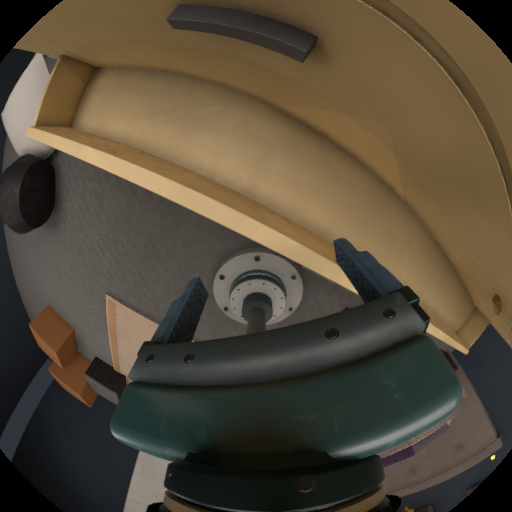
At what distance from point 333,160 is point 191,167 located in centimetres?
30.7

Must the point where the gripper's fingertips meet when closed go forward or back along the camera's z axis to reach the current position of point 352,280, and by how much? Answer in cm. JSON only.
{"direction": "back", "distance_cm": 3.8}

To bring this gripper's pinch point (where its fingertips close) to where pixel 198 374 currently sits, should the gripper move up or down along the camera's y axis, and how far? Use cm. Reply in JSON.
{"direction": "down", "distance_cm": 2.8}

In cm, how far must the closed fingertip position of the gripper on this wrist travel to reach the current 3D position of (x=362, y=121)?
23.2

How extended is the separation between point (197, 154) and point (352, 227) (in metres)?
0.390

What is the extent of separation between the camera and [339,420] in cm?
2.9

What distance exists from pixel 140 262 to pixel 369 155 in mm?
946

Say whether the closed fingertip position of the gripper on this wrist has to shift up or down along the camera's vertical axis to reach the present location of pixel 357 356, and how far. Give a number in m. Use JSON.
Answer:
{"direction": "down", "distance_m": 0.017}

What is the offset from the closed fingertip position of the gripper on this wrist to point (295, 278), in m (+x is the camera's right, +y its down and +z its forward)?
(0.147, 0.078, 0.595)

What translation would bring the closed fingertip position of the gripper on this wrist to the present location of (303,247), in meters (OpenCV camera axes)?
(0.060, -0.023, 0.121)

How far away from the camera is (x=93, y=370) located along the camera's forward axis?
3.788 feet

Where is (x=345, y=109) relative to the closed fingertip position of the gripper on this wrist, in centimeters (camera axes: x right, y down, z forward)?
(10.7, -20.1, 2.9)

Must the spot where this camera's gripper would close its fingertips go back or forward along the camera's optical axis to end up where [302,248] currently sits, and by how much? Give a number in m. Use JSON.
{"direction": "forward", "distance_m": 0.122}

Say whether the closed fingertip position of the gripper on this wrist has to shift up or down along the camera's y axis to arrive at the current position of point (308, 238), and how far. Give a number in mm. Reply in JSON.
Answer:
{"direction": "up", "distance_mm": 42}

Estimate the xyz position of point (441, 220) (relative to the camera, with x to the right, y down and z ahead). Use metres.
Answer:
(0.403, -0.077, 0.276)

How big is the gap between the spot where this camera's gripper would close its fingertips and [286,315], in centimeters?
74.7

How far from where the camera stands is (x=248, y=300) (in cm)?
67.9

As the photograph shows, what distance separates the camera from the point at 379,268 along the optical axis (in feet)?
0.296

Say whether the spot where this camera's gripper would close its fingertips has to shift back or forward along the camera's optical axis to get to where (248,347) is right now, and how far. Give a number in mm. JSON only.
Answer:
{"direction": "back", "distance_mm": 93}

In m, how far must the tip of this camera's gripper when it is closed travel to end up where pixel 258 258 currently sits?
0.563
